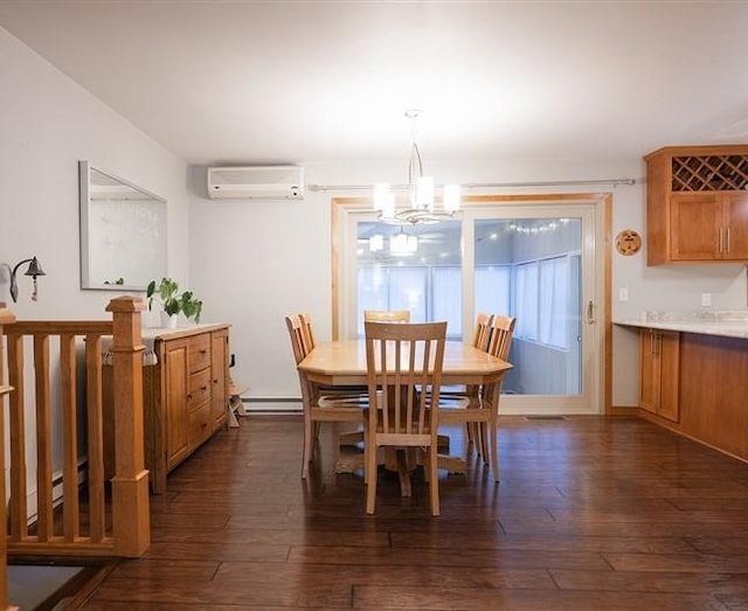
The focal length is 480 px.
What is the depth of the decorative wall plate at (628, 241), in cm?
435.2
